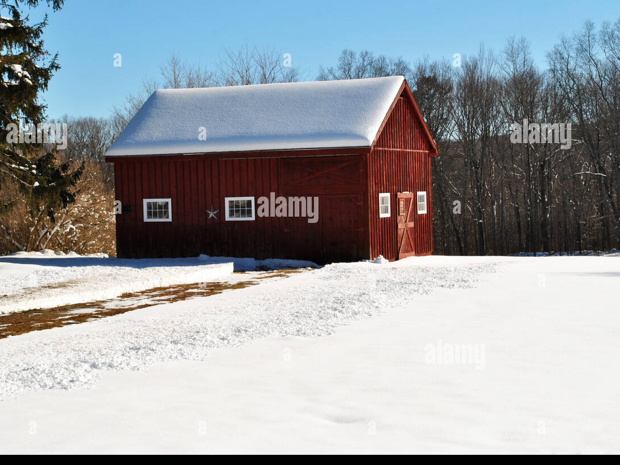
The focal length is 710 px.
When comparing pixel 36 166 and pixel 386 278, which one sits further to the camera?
pixel 36 166

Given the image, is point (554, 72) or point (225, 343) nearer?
point (225, 343)

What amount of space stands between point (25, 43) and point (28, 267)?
8.22 m

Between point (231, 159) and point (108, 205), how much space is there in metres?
11.5

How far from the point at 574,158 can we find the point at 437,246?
9.30m

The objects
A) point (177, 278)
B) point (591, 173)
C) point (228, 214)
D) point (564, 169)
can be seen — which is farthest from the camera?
point (564, 169)

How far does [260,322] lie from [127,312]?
105 inches

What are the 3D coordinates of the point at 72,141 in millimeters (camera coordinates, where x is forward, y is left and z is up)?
(62583, 21043, 8051)

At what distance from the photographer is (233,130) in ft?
70.6

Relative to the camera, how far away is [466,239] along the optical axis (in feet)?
137

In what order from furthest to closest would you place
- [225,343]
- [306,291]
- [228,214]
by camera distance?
1. [228,214]
2. [306,291]
3. [225,343]

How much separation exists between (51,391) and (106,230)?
25.1 metres

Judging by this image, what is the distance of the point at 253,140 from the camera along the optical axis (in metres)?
20.9

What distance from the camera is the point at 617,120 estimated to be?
3718 cm

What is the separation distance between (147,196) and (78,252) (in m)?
9.47

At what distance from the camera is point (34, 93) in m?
21.7

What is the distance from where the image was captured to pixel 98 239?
3025cm

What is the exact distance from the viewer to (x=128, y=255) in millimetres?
22036

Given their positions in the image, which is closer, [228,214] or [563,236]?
[228,214]

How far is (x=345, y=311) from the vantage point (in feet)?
34.4

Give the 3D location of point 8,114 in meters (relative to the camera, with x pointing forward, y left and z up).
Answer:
(22.13, 9.49, 3.71)

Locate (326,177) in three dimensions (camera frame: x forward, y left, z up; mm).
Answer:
(20293, -455, 1568)

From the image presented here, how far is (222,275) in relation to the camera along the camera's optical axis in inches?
704
